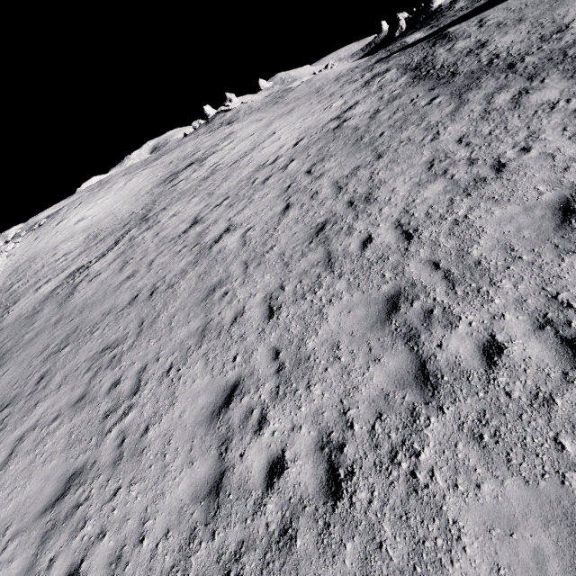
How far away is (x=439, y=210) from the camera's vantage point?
770 cm

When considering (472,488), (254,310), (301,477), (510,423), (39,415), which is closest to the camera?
(472,488)

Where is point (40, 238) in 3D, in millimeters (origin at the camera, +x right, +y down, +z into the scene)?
(-20703, -4171, 24047)

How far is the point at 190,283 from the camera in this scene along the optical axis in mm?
10508

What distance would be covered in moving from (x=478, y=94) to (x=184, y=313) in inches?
549

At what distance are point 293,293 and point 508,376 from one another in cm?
483

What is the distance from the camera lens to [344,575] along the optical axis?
3.66m

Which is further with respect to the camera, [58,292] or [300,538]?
[58,292]

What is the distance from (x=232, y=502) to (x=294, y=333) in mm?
3391

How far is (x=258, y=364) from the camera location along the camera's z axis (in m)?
6.61

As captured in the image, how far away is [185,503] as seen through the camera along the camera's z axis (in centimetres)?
512

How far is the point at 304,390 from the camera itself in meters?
5.70

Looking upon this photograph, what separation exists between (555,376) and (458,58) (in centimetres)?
1821

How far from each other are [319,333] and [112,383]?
20.7ft

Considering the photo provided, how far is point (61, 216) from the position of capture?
25.5 metres

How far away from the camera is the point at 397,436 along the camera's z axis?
450 centimetres

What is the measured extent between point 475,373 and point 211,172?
19.9 metres

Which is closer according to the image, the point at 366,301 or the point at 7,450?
the point at 366,301

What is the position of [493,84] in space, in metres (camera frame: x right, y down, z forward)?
(8.17, -8.10, 11.44)

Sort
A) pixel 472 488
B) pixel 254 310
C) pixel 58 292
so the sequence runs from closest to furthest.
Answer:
pixel 472 488
pixel 254 310
pixel 58 292

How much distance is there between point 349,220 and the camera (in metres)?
9.09

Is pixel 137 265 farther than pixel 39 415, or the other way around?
pixel 137 265

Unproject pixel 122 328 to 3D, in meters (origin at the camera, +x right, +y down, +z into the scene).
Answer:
(-5.85, 1.45, 10.20)
